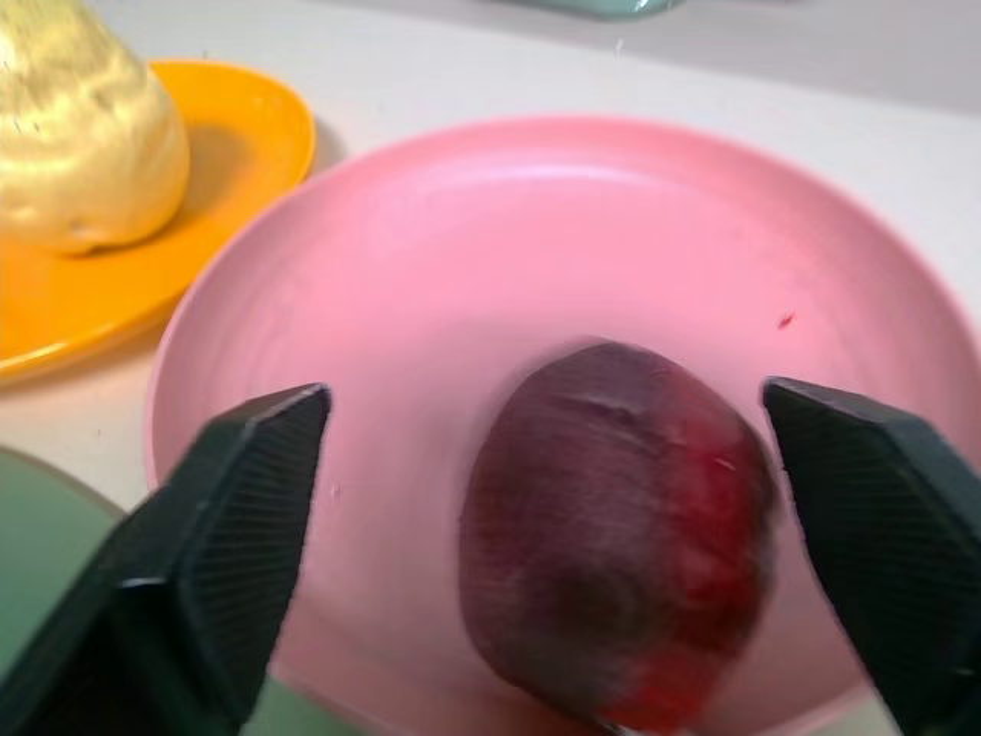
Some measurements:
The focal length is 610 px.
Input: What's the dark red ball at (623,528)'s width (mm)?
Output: Approx. 54 millimeters
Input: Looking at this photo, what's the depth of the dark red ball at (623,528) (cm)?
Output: Approx. 8.7 centimeters
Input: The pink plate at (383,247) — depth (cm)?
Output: Approx. 19.8 centimeters
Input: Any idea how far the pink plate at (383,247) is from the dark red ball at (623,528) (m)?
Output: Approx. 0.137 meters
